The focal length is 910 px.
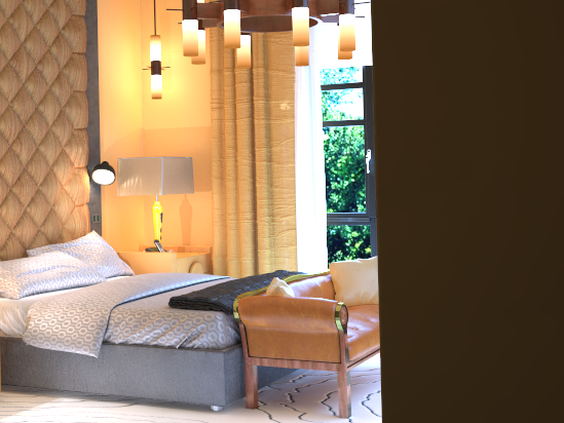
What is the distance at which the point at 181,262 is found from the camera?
711 centimetres

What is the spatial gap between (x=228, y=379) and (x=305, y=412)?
439mm

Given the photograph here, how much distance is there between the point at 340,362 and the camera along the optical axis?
4744 millimetres

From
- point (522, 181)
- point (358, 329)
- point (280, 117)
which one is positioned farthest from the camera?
point (280, 117)

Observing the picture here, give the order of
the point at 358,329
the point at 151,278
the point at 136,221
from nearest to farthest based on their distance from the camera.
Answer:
the point at 358,329
the point at 151,278
the point at 136,221

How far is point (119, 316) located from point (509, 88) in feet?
11.9

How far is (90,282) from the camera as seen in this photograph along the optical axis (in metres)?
6.16

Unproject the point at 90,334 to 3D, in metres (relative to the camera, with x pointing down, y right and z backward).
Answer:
(0.68, -1.07, -5.10)

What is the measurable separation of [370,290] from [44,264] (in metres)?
2.16

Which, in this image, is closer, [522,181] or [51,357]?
[522,181]

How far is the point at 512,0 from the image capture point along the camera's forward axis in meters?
1.86

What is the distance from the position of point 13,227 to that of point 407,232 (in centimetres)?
480

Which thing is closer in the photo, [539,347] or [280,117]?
[539,347]

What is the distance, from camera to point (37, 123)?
21.1 ft

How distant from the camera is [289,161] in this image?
7.15 meters

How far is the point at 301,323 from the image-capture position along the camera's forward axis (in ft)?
15.7

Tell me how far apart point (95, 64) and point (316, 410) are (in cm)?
356

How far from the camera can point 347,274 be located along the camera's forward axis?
5.98m

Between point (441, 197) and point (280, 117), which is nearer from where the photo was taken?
point (441, 197)

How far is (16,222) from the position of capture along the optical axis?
630 centimetres

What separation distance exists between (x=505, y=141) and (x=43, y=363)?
402 centimetres

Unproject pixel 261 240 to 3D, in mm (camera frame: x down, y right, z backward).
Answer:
(228, -163, -7194)

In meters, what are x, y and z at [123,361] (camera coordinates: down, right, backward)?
(0.83, -0.88, -5.08)
